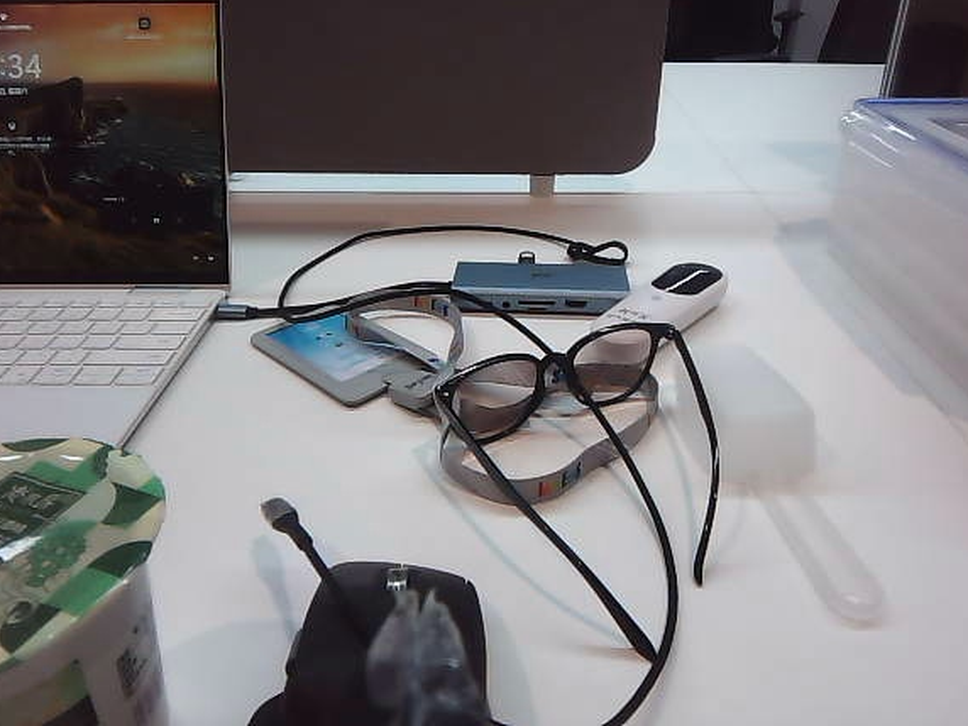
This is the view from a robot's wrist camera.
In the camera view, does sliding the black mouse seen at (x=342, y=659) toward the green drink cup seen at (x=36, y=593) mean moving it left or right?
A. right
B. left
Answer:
B
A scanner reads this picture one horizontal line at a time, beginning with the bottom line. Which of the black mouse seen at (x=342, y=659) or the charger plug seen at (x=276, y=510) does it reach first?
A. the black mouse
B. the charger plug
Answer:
A
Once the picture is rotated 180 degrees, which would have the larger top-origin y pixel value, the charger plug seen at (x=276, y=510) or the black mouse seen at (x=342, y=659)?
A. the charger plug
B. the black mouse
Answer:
A
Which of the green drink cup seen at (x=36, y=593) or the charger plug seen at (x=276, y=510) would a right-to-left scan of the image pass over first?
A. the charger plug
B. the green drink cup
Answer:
A
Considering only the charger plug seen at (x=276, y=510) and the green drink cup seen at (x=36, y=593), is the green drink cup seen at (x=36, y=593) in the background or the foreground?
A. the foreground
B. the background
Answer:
A
